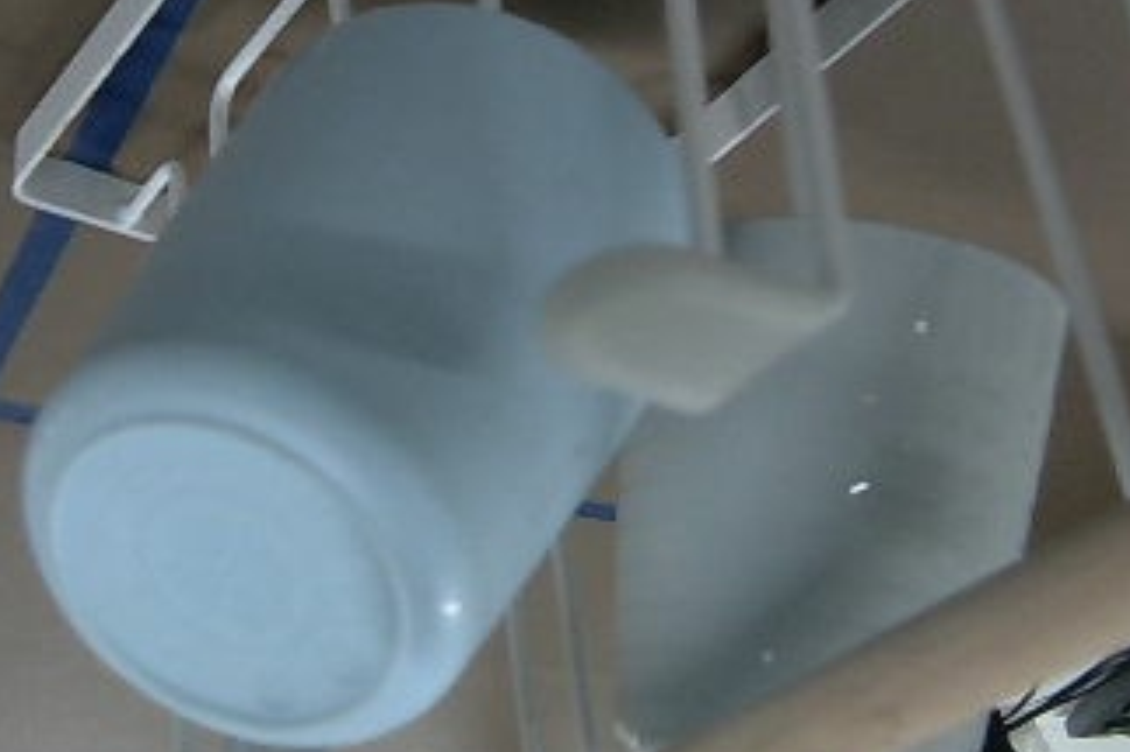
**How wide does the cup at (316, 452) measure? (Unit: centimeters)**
The cup at (316, 452): about 6.1 cm.

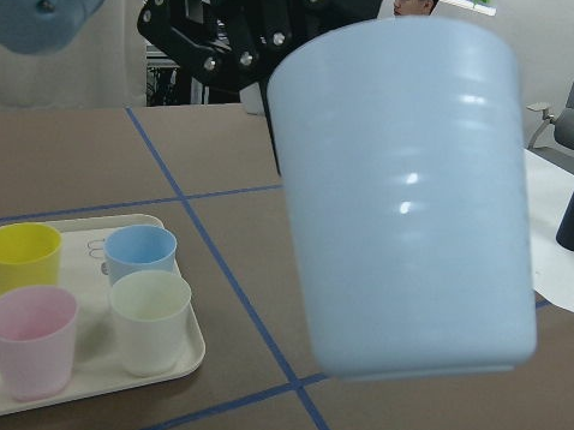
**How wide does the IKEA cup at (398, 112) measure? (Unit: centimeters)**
The IKEA cup at (398, 112): about 7.0 cm.

